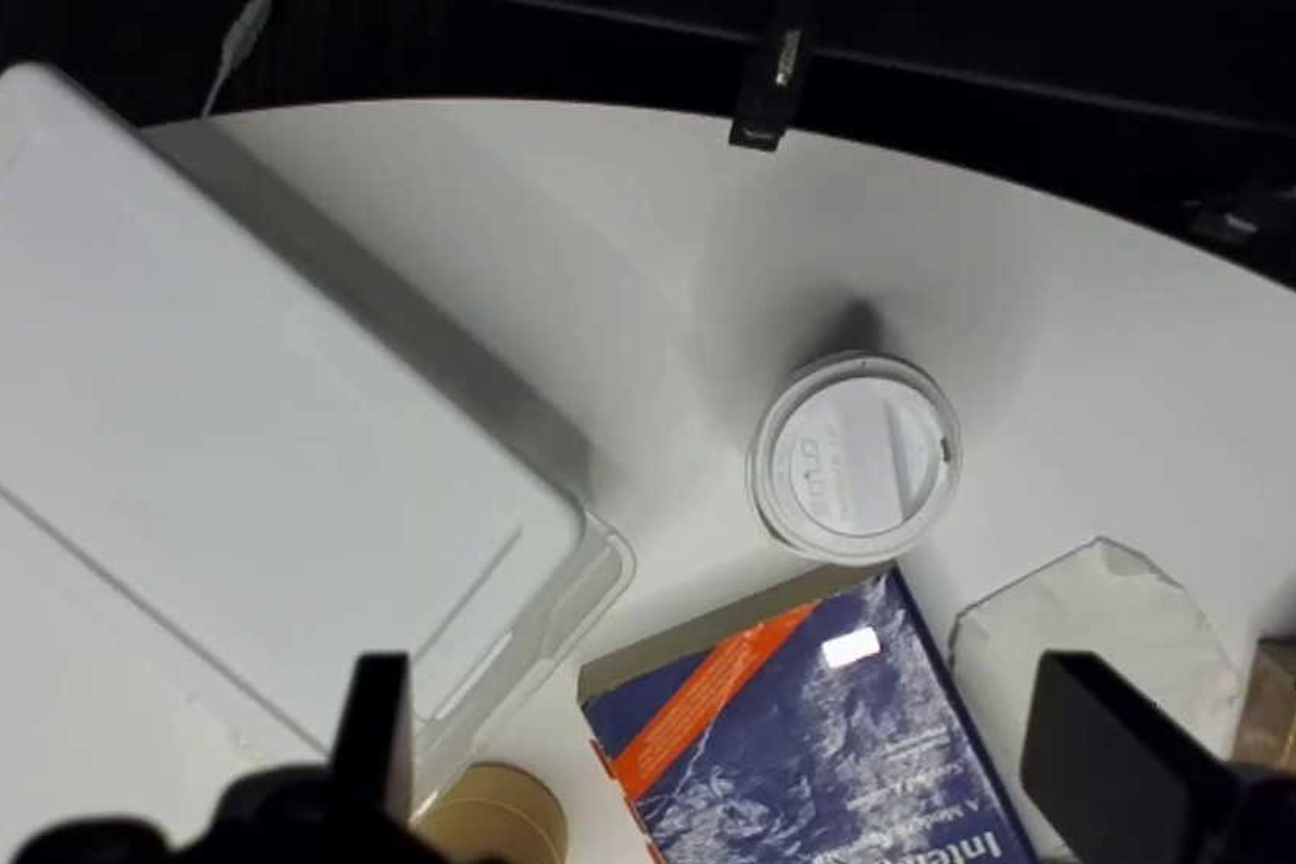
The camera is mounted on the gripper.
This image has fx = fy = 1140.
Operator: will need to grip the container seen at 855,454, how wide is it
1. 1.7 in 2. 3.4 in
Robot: 2
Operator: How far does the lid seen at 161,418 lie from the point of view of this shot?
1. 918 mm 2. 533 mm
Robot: 2
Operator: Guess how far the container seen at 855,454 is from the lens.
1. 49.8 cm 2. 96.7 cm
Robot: 1
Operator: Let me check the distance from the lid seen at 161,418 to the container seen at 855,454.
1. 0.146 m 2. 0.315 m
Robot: 2
